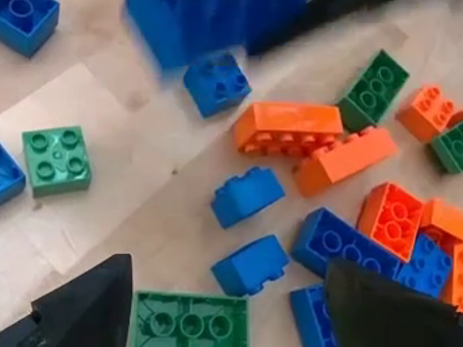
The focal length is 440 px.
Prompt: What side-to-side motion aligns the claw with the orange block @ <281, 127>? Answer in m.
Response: Maybe 0.048 m to the right.

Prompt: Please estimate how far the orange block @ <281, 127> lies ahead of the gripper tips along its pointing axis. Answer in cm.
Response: About 18.1 cm along the axis.

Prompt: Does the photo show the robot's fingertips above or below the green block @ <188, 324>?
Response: In the photo, the robot's fingertips are above the green block @ <188, 324>.

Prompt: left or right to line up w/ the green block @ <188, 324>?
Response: The green block @ <188, 324>? left.

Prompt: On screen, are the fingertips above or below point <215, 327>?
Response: The fingertips appear above point <215, 327> in the frame.

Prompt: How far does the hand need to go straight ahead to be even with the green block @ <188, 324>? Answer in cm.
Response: Still 10.5 cm.

